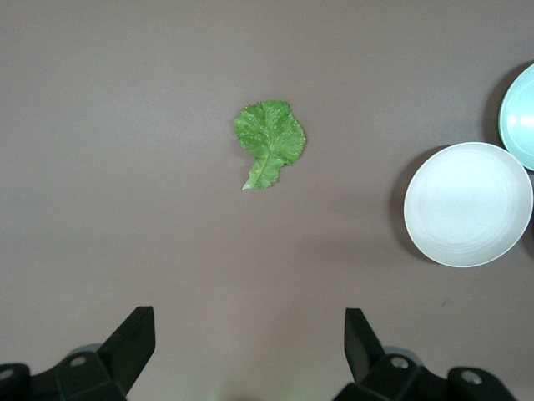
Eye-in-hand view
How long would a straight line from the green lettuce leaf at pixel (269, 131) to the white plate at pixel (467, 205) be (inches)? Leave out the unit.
15.1
